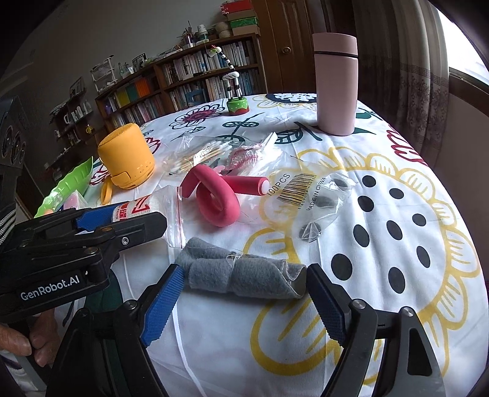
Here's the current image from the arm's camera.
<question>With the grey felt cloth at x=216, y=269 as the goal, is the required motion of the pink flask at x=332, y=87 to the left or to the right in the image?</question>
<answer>left</answer>
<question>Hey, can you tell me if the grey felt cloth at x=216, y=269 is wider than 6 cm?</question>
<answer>no</answer>
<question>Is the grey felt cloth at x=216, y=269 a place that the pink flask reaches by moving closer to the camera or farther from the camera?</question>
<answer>closer</answer>
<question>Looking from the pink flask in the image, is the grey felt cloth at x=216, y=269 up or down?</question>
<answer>down</answer>
